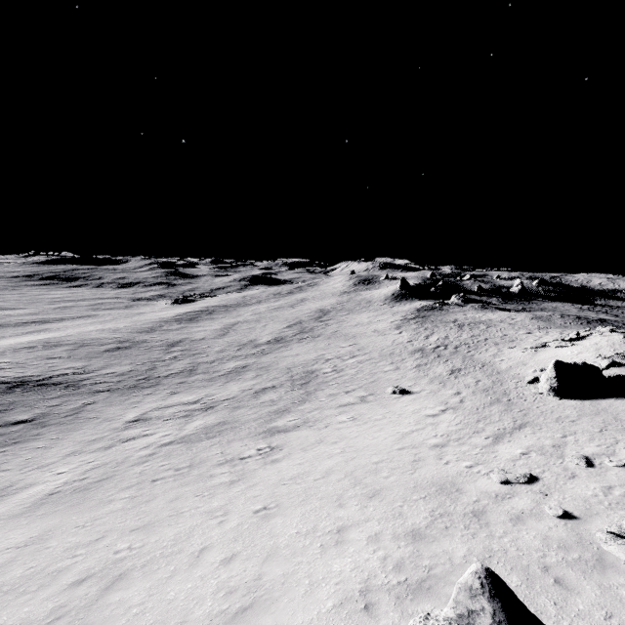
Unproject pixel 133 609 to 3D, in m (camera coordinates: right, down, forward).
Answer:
(-4.33, 7.18, 7.54)

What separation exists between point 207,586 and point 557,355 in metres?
28.7

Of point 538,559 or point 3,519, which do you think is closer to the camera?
point 538,559

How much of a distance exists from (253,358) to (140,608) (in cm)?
3265

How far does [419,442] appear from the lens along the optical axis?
51.5 feet

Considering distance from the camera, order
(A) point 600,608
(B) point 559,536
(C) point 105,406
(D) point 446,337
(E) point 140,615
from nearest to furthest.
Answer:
(A) point 600,608 < (E) point 140,615 < (B) point 559,536 < (C) point 105,406 < (D) point 446,337

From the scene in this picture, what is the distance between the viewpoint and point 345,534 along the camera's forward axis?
920cm

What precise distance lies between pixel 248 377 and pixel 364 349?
1495 cm

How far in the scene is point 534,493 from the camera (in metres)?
10.2

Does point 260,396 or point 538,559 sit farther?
point 260,396

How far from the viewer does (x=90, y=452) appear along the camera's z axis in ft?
62.7

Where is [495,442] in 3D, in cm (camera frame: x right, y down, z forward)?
(859, 611, 1466)

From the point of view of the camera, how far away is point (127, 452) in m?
18.8

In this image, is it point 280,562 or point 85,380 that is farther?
point 85,380

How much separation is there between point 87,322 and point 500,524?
92216mm

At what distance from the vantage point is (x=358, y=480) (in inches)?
489

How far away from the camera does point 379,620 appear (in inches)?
249

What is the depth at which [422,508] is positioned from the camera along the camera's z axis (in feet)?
33.3

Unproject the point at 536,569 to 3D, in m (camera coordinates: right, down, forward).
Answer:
(5.12, 5.88, 7.14)

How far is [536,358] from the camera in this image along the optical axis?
26188mm

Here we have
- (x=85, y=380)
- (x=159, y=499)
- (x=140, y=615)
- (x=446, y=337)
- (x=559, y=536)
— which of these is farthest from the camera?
(x=446, y=337)

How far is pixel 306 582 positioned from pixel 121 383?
30754mm

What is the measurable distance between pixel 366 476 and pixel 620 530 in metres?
7.50
